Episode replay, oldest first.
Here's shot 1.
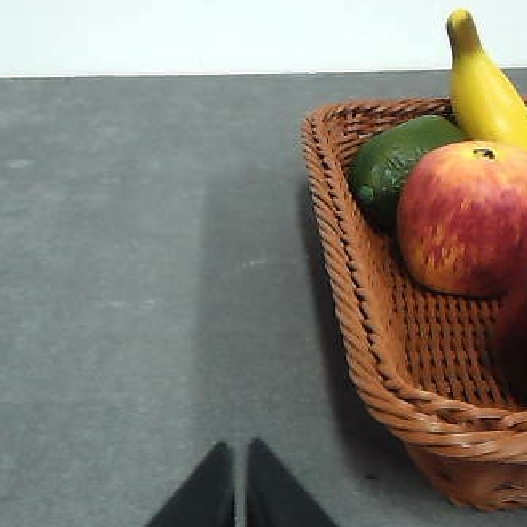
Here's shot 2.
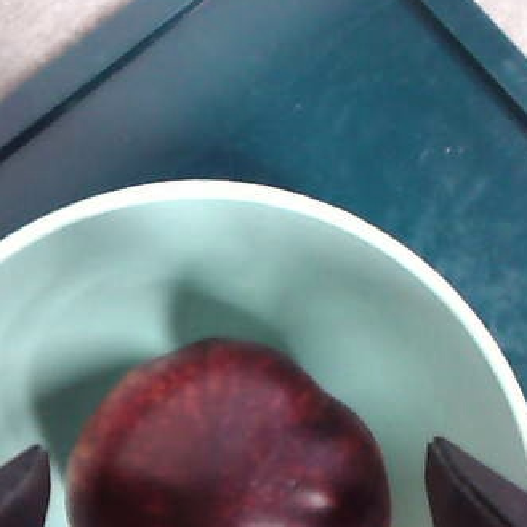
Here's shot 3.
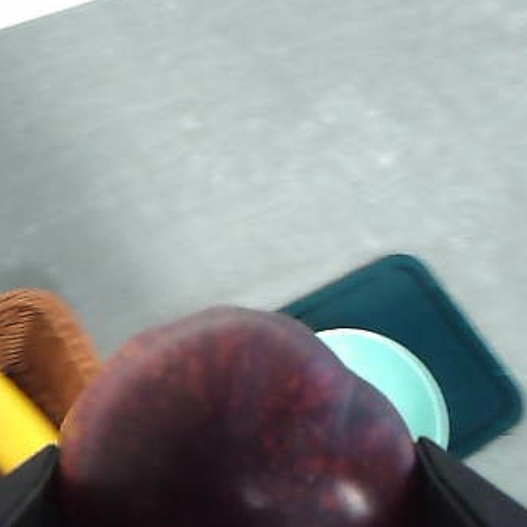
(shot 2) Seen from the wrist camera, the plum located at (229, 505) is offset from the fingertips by three millimetres left.
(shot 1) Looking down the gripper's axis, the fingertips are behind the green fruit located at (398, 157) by two hundred seventy-nine millimetres.
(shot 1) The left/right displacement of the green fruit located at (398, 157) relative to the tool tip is eighty-two millimetres right.
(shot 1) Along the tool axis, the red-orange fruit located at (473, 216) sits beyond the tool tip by two hundred six millimetres.
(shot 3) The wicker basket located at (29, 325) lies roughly three hundred ninety-two millimetres from the fingertips.
